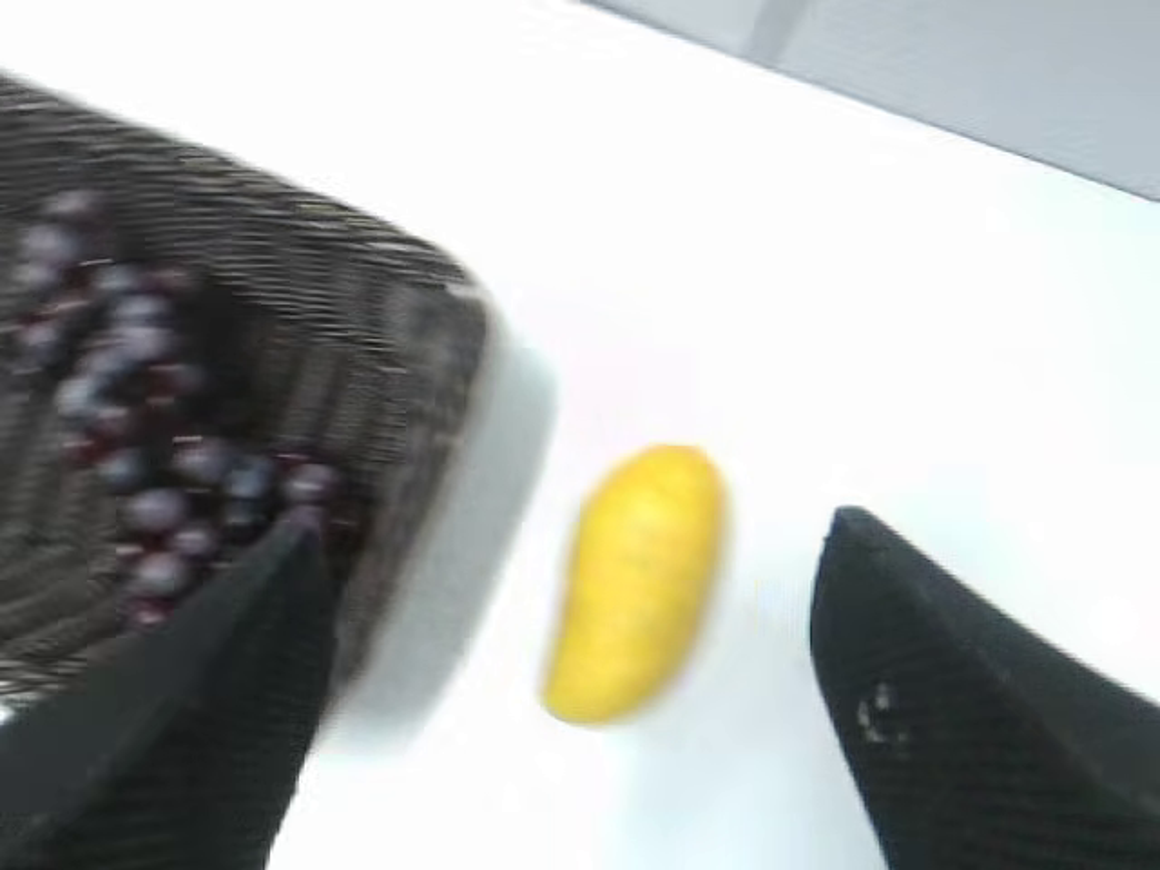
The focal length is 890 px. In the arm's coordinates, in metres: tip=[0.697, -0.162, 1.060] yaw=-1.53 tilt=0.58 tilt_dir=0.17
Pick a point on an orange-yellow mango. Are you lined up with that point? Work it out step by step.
Orange-yellow mango: pixel (638, 577)
Going straight down, the gripper lands at: (616, 552)
Offset right in the image: about 0.009 m
Offset up in the image: about -0.010 m
Image right, in the arm's axes = (cos(yaw), sin(yaw)) = (cos(-1.53), sin(-1.53)) = (0.041, -0.999)
Image up, in the arm's axes = (-sin(yaw), cos(yaw)) = (0.999, 0.041)
Move = offset right * image right + offset up * image up = 0.009 * (0.041, -0.999) + (-0.010) * (0.999, 0.041) = (-0.010, -0.009) m
Target = tip + move = (0.697, -0.162) + (-0.010, -0.009) = (0.687, -0.171) m
Distance to move = sqrt((-0.010)^2 + (-0.009)^2) = 0.013 m
Lined up (within 0.02 m)? 0.013 < 0.02, so yes
